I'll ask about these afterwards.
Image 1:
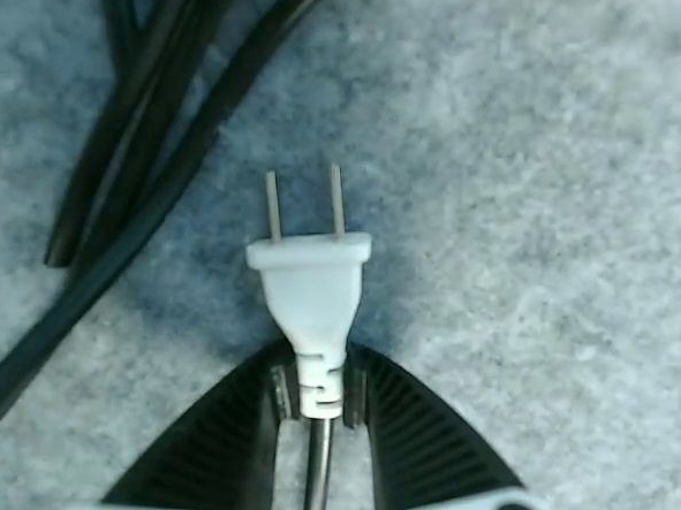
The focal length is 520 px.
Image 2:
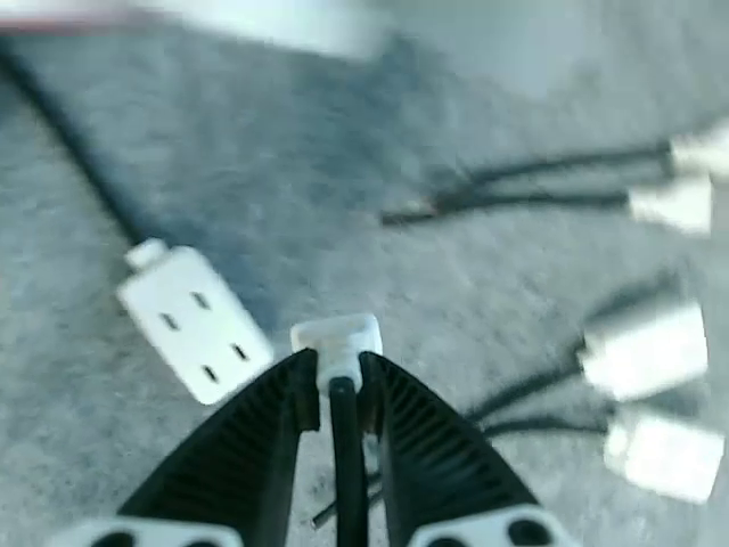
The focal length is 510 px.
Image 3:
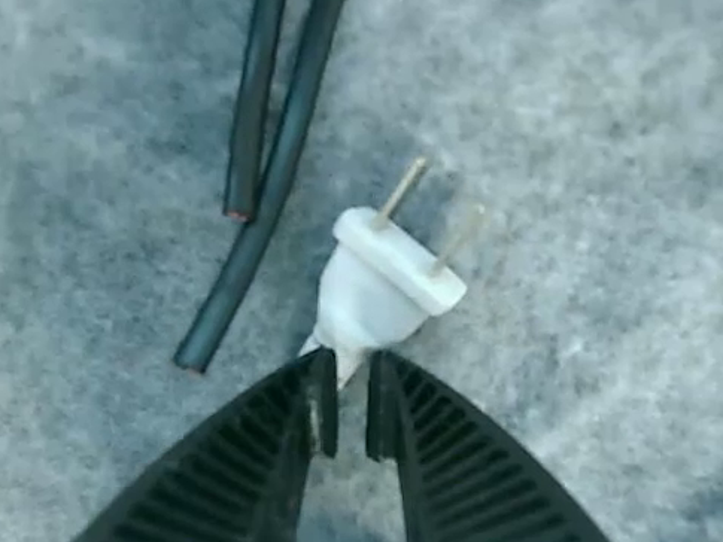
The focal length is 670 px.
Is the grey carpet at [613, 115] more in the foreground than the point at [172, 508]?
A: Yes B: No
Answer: B: No
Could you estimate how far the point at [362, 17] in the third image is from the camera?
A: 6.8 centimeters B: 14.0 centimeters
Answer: B: 14.0 centimeters
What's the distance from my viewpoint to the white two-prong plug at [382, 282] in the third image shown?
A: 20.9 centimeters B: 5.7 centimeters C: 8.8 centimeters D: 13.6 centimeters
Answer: D: 13.6 centimeters
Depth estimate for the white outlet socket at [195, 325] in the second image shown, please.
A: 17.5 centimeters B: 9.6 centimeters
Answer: A: 17.5 centimeters
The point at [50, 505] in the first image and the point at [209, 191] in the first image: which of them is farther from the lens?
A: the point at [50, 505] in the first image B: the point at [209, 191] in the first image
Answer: A: the point at [50, 505] in the first image
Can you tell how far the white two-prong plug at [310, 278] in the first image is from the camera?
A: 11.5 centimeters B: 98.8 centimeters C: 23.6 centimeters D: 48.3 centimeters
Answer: A: 11.5 centimeters
